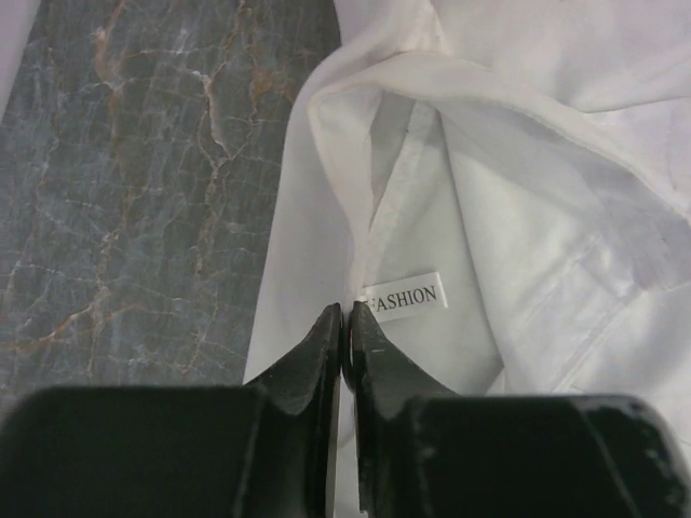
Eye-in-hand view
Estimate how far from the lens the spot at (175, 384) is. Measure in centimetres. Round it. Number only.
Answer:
20
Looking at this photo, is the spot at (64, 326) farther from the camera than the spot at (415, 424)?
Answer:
yes
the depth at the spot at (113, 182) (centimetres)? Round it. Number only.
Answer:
21
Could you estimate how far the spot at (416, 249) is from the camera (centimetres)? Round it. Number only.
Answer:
17
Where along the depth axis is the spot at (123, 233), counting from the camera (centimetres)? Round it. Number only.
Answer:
21
